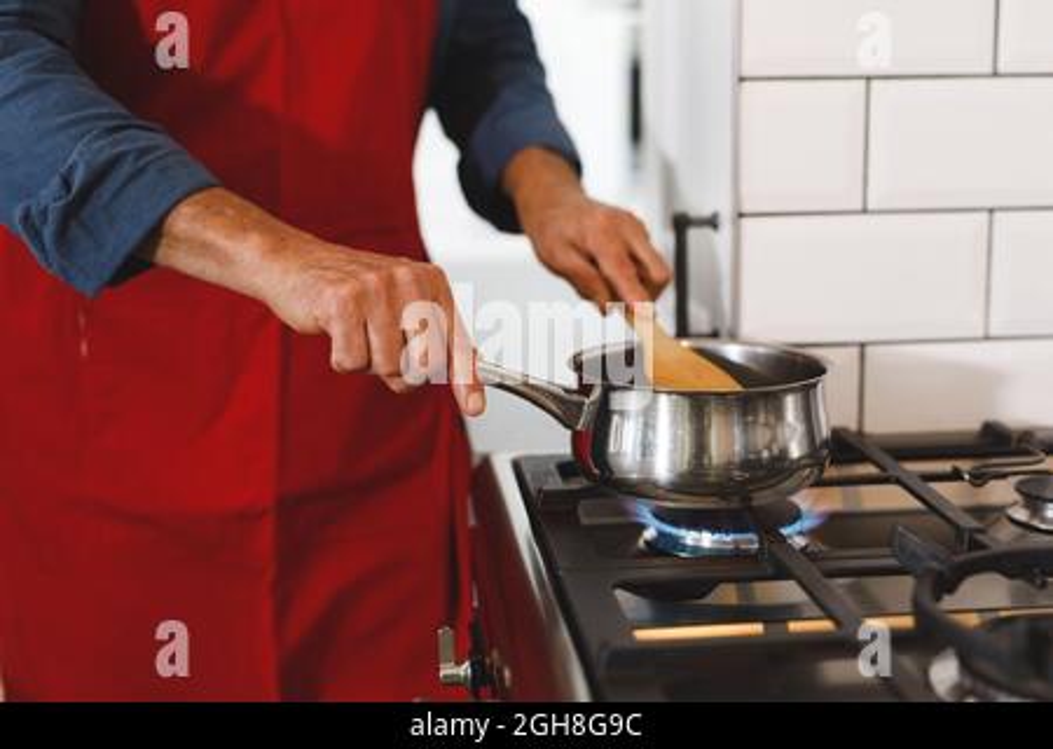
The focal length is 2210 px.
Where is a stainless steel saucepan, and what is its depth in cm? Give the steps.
Pixel: (691, 427)
Opposite edges: (480, 375), (827, 436)
Size in pixels = √((827 - 480)² + (436 - 375)²) = 352 px
Actual size ≈ 21.4 cm
Depth = focal length × actual size / size in pixels = 2210 × 21.4 / 352 = 134.4 cm
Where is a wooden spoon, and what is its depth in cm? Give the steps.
Pixel: (679, 361)
Opposite edges: (628, 317), (740, 392)
Size in pixels = √((740 - 628)² + (392 - 317)²) = 135 px
Actual size ≈ 8.8 cm
Depth = focal length × actual size / size in pixels = 2210 × 8.8 / 135 = 144.1 cm
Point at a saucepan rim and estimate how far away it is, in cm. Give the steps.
Pixel: (714, 342)
Opposite edges: (569, 363), (829, 370)
Size in pixels = √((829 - 569)² + (370 - 363)²) = 260 px
Actual size ≈ 17.0 cm
Depth = focal length × actual size / size in pixels = 2210 × 17.0 / 260 = 144.5 cm
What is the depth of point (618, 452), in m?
1.357
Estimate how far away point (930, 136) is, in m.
1.584
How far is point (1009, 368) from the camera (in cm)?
163.2
